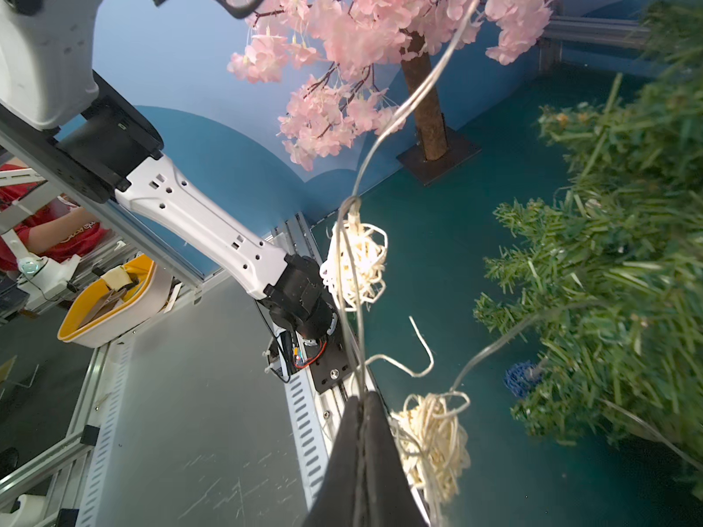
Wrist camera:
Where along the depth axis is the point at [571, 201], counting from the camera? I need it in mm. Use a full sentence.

Looking through the camera, the point at [571, 201] is about 183 millimetres away.

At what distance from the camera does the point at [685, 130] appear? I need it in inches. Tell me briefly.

The depth of the point at [685, 130] is 4.7 inches.

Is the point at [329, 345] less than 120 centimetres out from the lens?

Yep

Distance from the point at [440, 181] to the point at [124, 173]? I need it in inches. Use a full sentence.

The segment joining the point at [124, 173] and the point at [440, 181] has a length of 21.1 inches.

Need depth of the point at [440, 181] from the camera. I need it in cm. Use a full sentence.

Relative to the camera, the point at [440, 181] sits at a depth of 62.2 centimetres.

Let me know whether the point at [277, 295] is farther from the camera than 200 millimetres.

Yep

